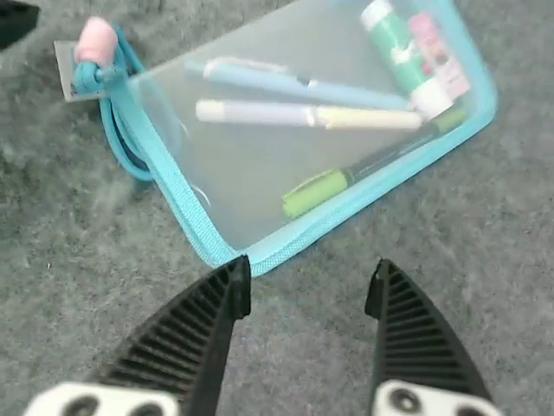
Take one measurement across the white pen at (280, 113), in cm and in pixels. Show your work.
Actual size ≈ 14.9 cm
Edge pixels: (195, 109), (423, 122)
Size in the image = √((423 − 195)² + (122 − 109)²) = 228 px
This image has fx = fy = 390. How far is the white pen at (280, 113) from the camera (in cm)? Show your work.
Distance = focal length × actual size ÷ size in the image = 390 × 14.9 ÷ 228 = 25.5 cm
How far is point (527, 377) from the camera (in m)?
0.252
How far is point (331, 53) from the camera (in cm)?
26.0
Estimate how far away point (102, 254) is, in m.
0.218
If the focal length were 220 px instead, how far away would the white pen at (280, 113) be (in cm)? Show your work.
Distance = focal length × actual size ÷ size in the image = 220 × 14.9 ÷ 228 = 14.4 cm
